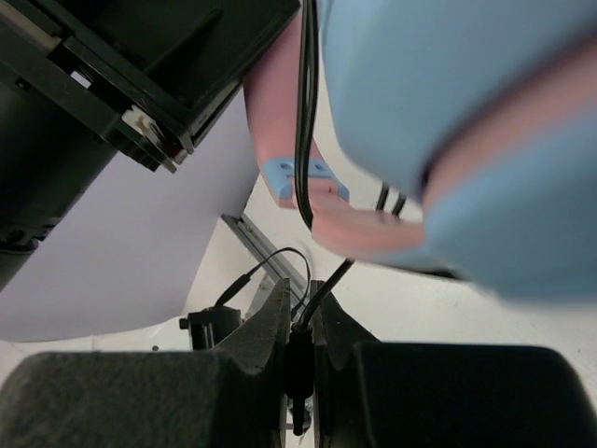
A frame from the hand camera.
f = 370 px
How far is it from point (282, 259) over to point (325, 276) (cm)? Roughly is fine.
Best guess: 10 centimeters.
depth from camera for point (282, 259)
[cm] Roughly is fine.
The depth is 58 centimeters.
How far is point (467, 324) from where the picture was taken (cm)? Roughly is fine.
About 35 centimeters.
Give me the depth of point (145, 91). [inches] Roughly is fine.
It's roughly 5 inches from the lens.
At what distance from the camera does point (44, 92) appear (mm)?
Somewhere near 115 millimeters.
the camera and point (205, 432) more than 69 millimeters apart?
no
